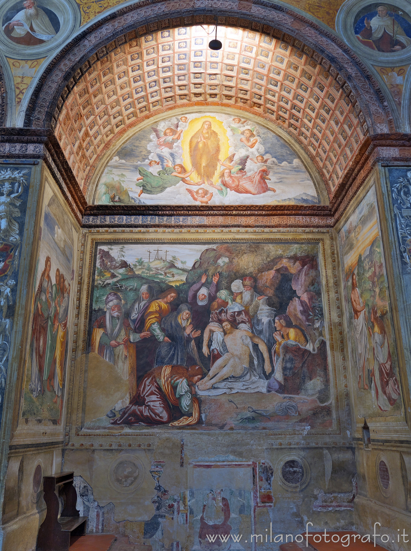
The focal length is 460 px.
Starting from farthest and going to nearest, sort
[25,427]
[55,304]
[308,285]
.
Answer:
[308,285] → [55,304] → [25,427]

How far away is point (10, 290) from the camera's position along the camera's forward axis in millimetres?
8102

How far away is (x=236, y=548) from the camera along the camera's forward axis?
9500mm

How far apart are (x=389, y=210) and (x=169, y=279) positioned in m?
5.32

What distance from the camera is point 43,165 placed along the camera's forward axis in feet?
29.5

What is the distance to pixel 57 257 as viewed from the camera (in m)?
9.91

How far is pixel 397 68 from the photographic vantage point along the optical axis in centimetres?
985

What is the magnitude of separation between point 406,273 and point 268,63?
6.49 metres

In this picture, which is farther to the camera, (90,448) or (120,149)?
(120,149)

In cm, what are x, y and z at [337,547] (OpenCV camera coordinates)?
(245, 506, 857)

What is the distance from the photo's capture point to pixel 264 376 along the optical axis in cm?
1077

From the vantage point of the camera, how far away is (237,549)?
9492 mm

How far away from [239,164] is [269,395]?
6.11 metres

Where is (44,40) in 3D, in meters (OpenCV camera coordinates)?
(-3.42, -4.98, 9.79)

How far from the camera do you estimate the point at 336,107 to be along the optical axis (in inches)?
426

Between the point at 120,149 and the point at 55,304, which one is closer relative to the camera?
the point at 55,304

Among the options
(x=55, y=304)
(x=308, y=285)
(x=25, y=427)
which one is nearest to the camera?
(x=25, y=427)

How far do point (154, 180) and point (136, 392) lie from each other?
5543 mm

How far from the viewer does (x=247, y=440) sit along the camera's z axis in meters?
10.3

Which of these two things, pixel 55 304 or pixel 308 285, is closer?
pixel 55 304

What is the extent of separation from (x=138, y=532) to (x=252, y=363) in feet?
14.2

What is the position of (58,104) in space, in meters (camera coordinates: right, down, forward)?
(-3.05, -3.56, 9.59)

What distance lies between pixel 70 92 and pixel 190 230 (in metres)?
4.23
